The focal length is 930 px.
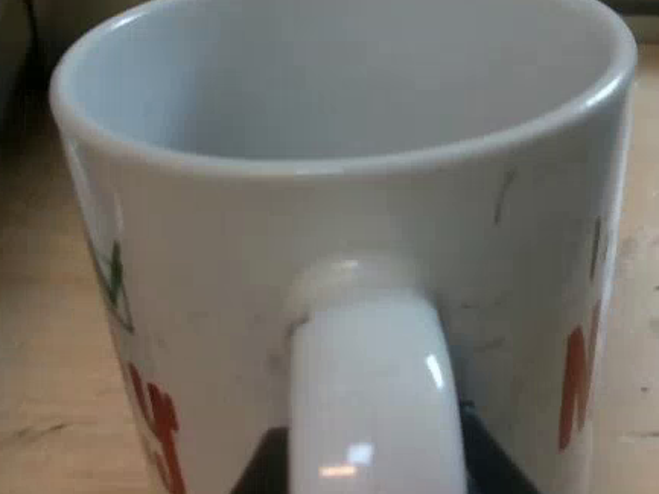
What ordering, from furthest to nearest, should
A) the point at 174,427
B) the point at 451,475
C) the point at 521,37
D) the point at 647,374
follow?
the point at 647,374 > the point at 521,37 > the point at 174,427 > the point at 451,475

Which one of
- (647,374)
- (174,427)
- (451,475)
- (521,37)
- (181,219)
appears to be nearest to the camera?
(451,475)

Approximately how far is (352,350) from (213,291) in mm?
26

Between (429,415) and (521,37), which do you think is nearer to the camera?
(429,415)

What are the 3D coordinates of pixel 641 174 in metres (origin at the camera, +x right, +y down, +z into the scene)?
(0.098, -0.023, 0.290)

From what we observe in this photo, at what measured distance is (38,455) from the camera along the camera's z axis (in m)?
0.21

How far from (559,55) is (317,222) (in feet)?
0.21

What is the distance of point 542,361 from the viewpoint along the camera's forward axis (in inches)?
5.19

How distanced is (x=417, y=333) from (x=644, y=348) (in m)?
0.16

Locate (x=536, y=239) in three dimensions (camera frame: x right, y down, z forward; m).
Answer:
(0.026, -0.001, 0.116)

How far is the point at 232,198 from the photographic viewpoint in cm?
10.5

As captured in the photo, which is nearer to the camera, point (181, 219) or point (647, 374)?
point (181, 219)

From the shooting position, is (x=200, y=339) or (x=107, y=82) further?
(x=107, y=82)

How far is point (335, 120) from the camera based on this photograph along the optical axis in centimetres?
17.3

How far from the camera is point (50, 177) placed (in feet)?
0.93

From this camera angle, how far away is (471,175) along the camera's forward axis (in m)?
0.11

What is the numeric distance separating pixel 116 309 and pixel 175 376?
0.01 meters

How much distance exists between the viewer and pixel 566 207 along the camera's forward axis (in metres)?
0.12

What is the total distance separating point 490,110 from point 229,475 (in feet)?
0.25

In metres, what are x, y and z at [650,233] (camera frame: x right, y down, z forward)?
(0.094, -0.004, 0.271)

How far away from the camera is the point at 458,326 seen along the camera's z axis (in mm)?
119

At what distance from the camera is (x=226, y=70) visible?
166mm

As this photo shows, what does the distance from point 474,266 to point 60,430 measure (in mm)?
137
